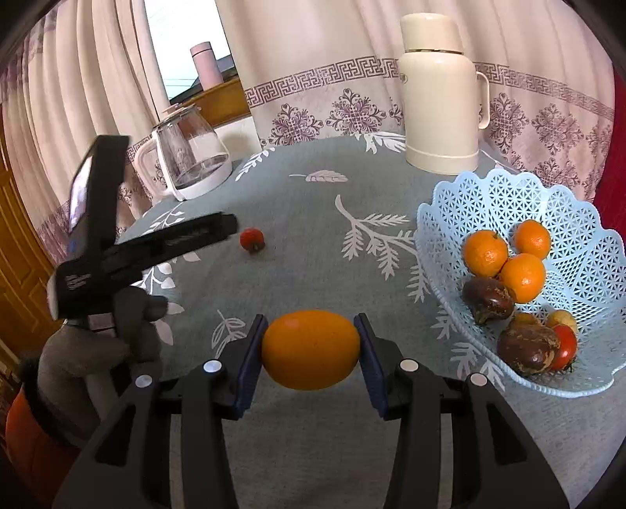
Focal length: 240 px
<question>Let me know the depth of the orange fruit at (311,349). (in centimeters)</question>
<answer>I'd estimate 9.0cm.</answer>
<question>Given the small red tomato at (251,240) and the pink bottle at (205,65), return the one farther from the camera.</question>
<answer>The farther one is the pink bottle.</answer>
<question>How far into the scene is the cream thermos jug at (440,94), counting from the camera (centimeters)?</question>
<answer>Around 22.8cm.</answer>
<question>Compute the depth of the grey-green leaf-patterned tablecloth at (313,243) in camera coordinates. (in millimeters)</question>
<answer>Approximately 247mm.</answer>
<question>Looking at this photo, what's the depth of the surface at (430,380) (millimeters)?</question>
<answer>Looks like 64mm.</answer>
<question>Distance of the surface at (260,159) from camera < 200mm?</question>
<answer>No</answer>
